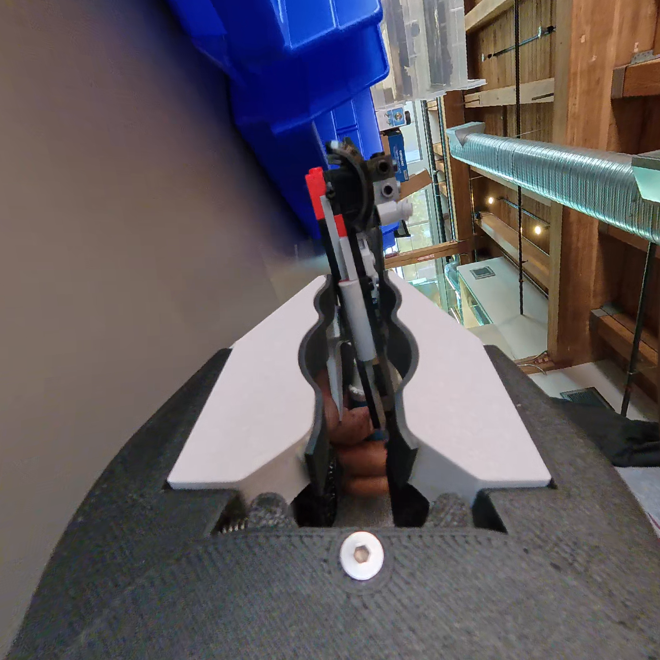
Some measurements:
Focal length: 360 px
I want the one farther from the camera, point x=246, y=410 or point x=395, y=92.
Answer:
Point x=395, y=92
What's the range from the camera to point x=99, y=460?
Answer:
Approximately 0.10 meters
How distant is point x=648, y=4 from point x=99, y=460?
Answer:
Approximately 4.46 meters
Given 0.13 meters, is point x=478, y=458 nearer the camera than that? Yes or no?
Answer:
Yes
depth from camera for point x=648, y=4
Answer:
Approximately 2.53 meters
From the camera's point of view, is point x=635, y=388 more than 7.2 meters away? Yes or no?
Answer:
No
What is the distance between the camera and point x=619, y=372?
Answer:
Approximately 4.05 meters
